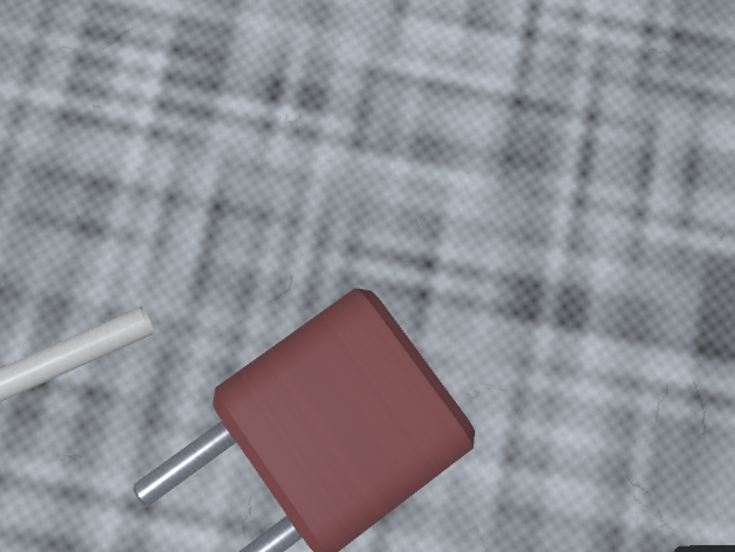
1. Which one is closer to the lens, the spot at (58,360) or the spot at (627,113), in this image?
the spot at (58,360)
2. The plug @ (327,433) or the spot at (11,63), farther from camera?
the spot at (11,63)
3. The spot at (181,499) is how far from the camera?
126 mm
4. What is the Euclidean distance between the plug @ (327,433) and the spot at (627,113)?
85 mm
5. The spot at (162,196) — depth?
135 mm
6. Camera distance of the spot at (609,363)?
135 mm
